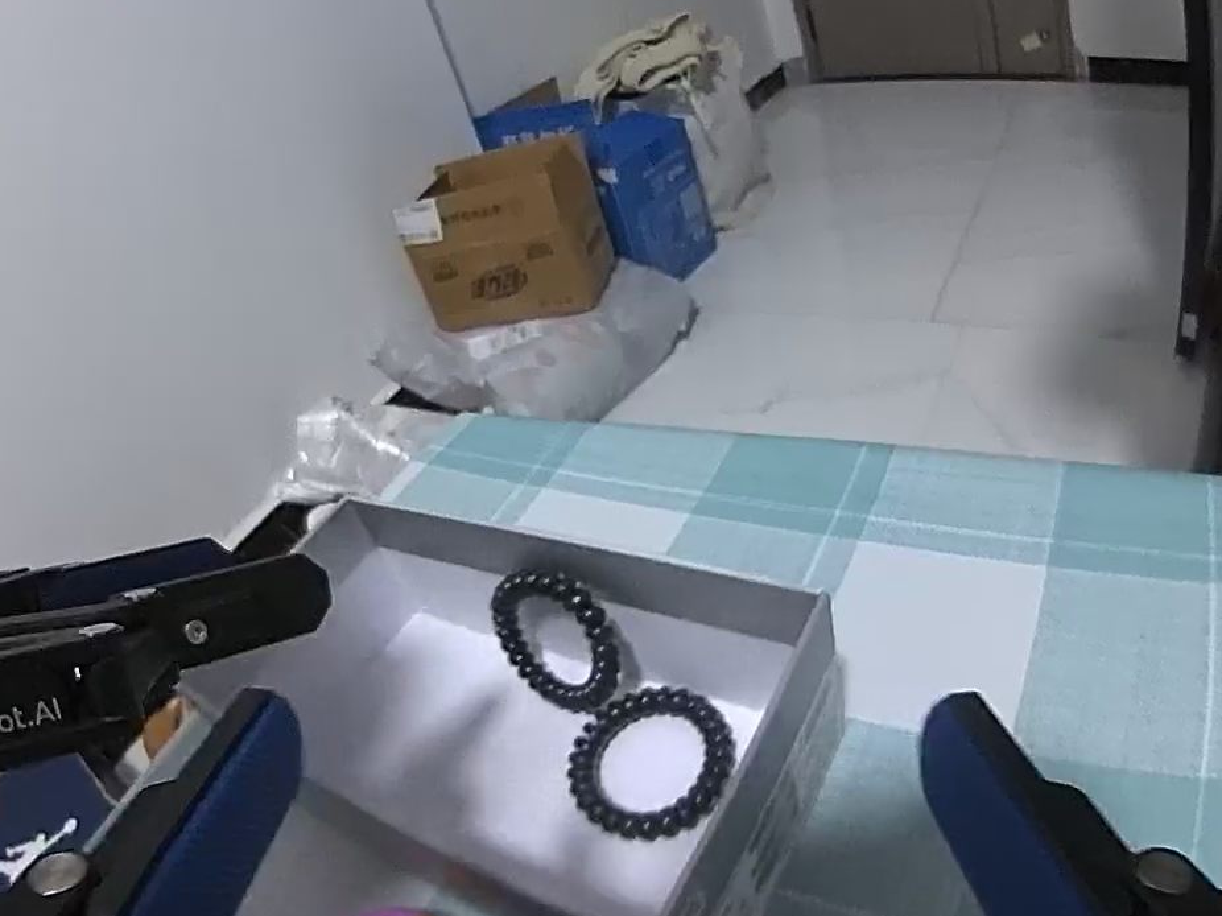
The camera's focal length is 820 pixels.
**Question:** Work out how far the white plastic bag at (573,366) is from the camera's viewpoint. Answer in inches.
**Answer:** 43.6 in.

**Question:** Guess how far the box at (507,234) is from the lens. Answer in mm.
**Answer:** 1105 mm.

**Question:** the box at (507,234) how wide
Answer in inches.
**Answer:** 11.4 in.

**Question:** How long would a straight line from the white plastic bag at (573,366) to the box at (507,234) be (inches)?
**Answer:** 8.3 in.

